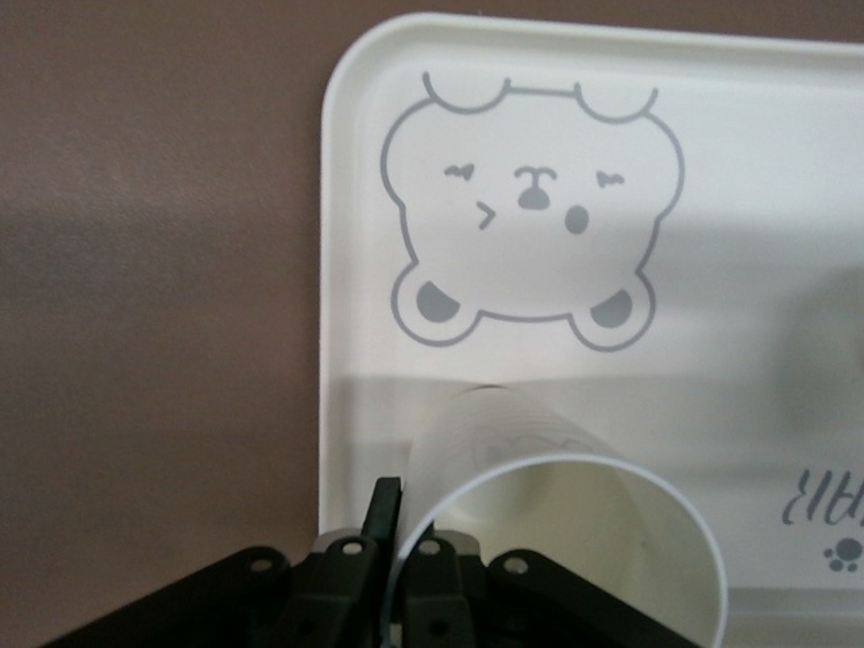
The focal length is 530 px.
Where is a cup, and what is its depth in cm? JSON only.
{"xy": [645, 533], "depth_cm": 16.6}
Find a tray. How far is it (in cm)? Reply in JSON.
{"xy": [604, 222], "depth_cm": 18.1}
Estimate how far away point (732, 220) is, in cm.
18.3
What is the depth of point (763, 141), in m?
0.179
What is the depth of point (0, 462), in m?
0.188
